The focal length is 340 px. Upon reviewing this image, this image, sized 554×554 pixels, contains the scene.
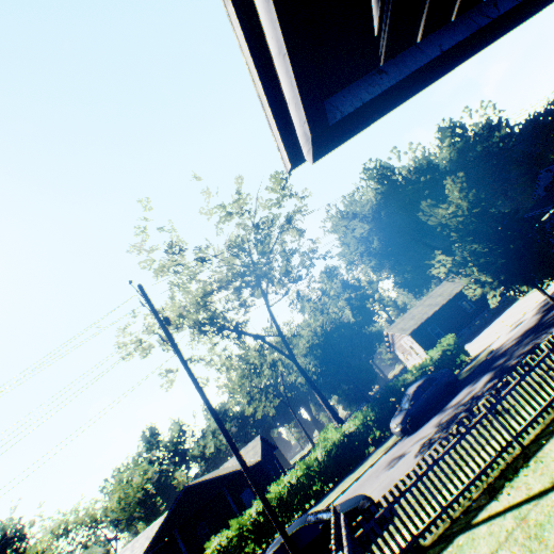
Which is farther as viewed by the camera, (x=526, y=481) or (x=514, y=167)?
(x=514, y=167)

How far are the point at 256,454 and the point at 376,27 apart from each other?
133 feet

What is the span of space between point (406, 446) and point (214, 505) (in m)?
26.0

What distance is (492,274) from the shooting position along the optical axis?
11648mm

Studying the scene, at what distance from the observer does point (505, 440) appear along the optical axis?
28.3 ft

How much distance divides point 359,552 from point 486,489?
3364 millimetres

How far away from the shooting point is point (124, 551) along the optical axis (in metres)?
39.0

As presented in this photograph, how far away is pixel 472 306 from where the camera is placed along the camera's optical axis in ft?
126

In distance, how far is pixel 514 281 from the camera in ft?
40.4

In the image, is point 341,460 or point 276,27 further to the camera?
point 341,460

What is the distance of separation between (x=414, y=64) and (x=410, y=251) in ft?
227

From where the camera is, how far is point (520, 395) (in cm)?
891

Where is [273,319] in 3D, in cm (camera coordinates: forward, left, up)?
(2913, 19, -341)

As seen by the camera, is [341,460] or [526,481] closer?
[526,481]

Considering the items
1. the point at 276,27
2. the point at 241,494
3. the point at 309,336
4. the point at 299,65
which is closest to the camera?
the point at 276,27

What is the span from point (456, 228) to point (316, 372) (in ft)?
181

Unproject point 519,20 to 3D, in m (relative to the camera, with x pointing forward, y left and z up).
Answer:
(1.74, -1.36, 1.44)

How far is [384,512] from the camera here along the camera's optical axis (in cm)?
849

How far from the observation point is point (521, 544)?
5.82 m

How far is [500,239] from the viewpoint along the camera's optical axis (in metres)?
11.2

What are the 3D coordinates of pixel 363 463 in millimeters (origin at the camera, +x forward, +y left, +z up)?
(21221, -5375, -11253)

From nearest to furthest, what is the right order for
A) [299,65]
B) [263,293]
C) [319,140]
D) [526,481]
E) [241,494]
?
[299,65]
[319,140]
[526,481]
[263,293]
[241,494]

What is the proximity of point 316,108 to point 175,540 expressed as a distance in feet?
143
